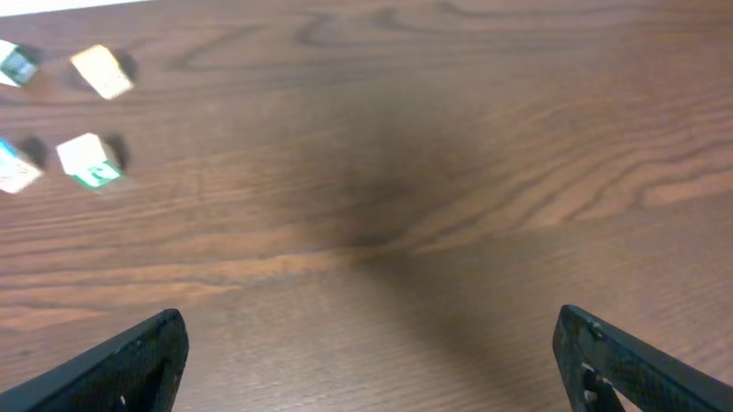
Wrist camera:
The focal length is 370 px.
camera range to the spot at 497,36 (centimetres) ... 41.4
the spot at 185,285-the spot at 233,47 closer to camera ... spot at 185,285
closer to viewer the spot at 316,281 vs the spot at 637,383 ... spot at 637,383
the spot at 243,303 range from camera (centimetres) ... 29.4
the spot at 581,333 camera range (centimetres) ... 8.6
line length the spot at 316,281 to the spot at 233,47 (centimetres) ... 26.7
